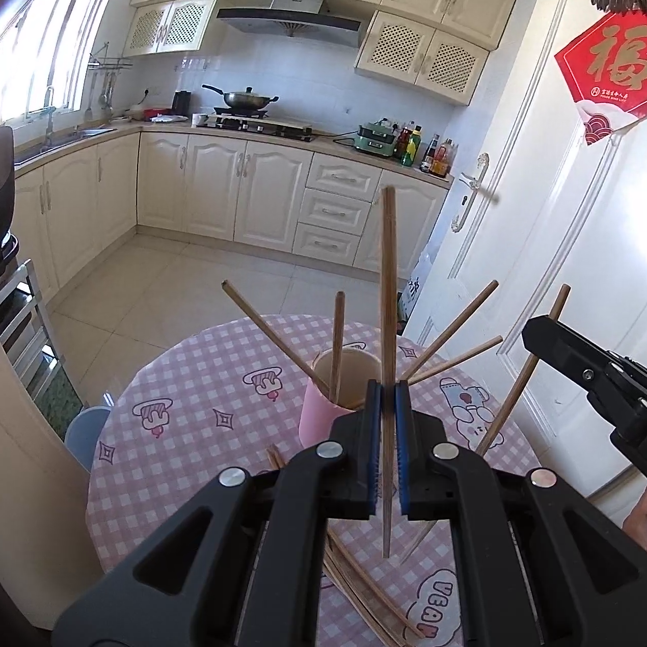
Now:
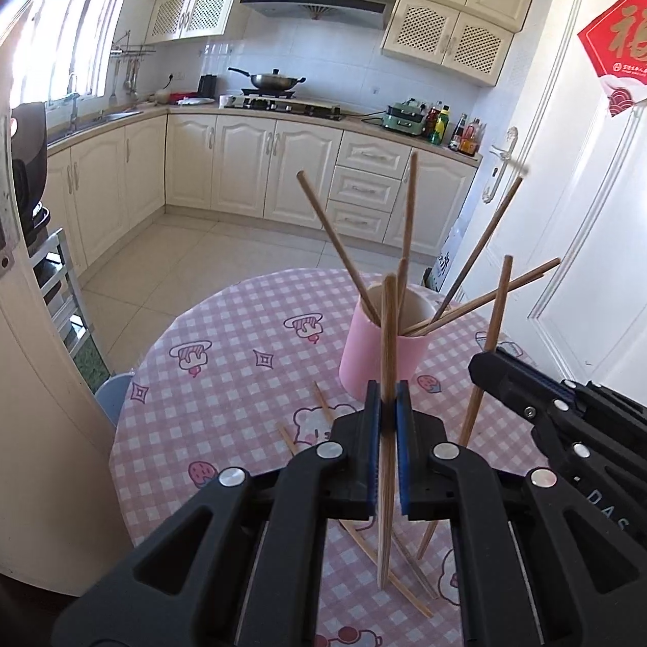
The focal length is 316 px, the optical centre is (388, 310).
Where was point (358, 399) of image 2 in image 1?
hidden
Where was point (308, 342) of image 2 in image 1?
[268, 399]
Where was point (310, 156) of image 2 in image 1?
[280, 178]
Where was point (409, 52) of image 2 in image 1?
[383, 70]
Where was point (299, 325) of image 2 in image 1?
[258, 380]
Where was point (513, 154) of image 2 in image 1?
[483, 182]
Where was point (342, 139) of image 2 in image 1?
[312, 161]
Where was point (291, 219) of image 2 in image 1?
[261, 242]
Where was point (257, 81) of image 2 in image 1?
[230, 100]
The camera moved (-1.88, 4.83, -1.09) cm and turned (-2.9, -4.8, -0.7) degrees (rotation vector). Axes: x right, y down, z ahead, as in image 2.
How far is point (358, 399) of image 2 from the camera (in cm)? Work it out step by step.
Match in image 1: hidden, so can't triangulate
Depth by eye: about 33.1 cm
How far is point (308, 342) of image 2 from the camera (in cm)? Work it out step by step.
Match in image 1: (268, 399)
Lens distortion: too large to triangulate
Depth by eye: about 37.7 cm
